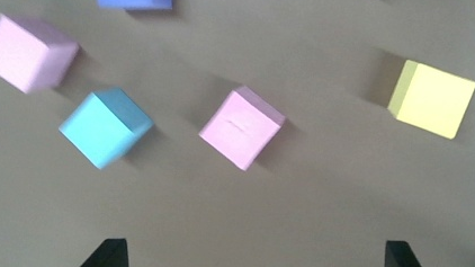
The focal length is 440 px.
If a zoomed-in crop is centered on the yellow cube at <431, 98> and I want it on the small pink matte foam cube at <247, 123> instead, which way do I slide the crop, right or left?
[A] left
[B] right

A

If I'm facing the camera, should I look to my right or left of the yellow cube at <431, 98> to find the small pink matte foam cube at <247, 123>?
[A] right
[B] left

A

